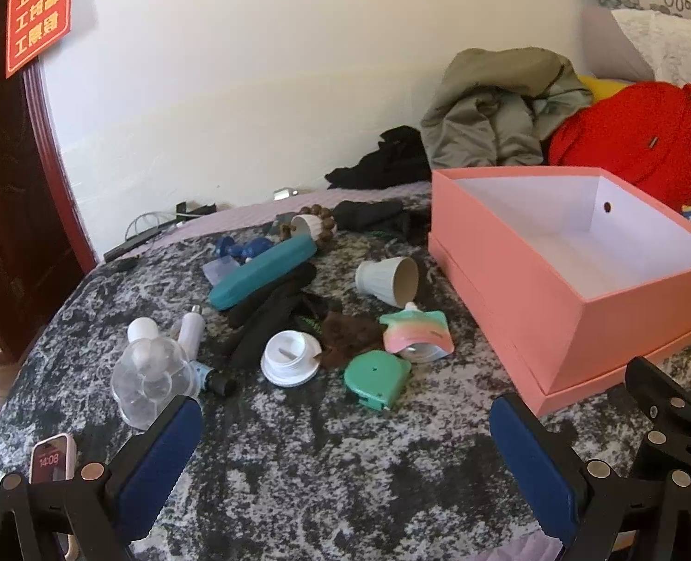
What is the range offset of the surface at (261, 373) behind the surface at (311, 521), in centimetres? About 14.2 centimeters
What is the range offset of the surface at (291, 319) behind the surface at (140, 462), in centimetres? About 32.3 centimeters
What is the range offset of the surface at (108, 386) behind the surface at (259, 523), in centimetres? About 12.8 centimeters
